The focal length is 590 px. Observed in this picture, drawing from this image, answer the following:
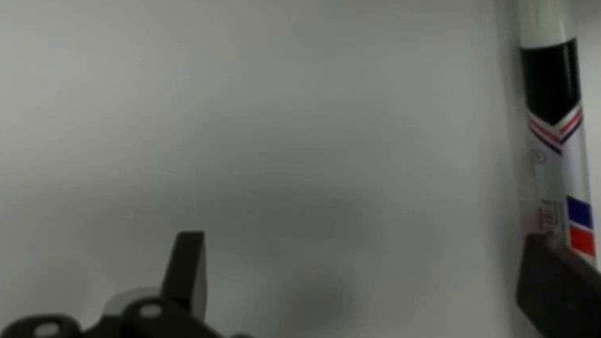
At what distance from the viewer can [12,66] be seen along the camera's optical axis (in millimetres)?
174

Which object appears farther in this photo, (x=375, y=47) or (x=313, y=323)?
(x=313, y=323)

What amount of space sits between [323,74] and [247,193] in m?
0.046

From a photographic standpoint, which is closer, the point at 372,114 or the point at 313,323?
the point at 372,114

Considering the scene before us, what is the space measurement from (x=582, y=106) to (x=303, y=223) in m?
0.096

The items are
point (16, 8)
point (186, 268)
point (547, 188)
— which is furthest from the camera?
point (547, 188)

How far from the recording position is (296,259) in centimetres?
20.2

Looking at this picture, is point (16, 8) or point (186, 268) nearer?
point (186, 268)

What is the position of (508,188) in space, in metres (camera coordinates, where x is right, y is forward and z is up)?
(0.069, 0.201, -0.007)

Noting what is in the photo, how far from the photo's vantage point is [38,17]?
17.0 centimetres

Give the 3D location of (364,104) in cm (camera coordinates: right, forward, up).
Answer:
(2.0, 18.7, 2.0)

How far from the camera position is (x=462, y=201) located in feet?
0.658

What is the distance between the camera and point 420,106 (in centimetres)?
18.9

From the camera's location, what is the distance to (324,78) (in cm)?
18.4

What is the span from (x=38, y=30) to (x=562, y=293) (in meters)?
0.159

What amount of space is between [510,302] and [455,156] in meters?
0.060

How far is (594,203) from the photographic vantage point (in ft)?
0.674

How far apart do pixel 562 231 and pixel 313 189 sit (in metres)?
0.080

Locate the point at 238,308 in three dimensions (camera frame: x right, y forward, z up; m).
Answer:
(-0.022, 0.206, -0.050)

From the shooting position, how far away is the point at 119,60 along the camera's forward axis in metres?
0.176

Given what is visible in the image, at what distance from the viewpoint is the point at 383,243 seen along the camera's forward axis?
0.203 m

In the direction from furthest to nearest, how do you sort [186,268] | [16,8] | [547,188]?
[547,188]
[16,8]
[186,268]
